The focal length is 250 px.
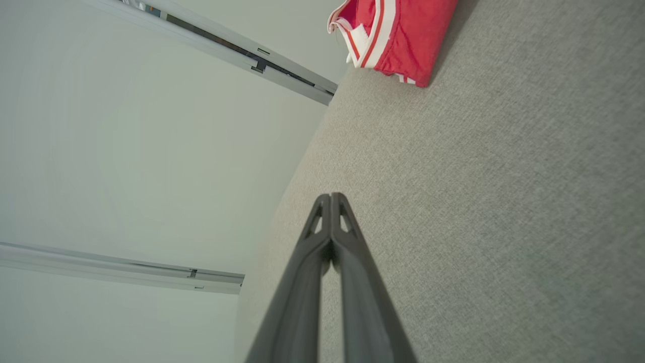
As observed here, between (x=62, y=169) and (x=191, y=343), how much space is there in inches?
32.66

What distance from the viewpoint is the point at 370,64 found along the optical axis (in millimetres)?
225

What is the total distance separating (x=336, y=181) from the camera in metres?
0.315

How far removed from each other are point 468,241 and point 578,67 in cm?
11.3

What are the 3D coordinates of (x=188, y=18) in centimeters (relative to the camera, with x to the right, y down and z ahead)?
(-34.9, -42.6, 64.2)

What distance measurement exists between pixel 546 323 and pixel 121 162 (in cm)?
106.7

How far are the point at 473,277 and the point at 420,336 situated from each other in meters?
0.059

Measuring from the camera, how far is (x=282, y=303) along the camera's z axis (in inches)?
2.34

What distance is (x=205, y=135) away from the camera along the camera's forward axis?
830mm

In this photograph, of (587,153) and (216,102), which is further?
(216,102)

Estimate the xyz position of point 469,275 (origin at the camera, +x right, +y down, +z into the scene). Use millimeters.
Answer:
(92, 59, 152)

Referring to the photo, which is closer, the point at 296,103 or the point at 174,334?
the point at 296,103

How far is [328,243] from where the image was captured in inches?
3.07

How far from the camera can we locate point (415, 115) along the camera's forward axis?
22.1cm

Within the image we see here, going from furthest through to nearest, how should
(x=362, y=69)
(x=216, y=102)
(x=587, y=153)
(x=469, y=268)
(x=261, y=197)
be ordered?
(x=261, y=197)
(x=216, y=102)
(x=362, y=69)
(x=469, y=268)
(x=587, y=153)

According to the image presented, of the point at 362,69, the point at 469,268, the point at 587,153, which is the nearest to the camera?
the point at 587,153

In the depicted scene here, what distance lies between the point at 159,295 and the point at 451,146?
1283mm

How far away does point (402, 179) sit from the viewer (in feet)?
0.707

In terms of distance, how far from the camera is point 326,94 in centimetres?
82.0

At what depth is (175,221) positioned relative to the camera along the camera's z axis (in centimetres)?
100.8

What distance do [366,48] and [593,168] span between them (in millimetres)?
182

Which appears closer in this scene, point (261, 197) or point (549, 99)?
point (549, 99)

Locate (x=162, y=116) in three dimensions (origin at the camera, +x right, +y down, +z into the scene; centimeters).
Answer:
(-49.4, -19.8, 76.7)
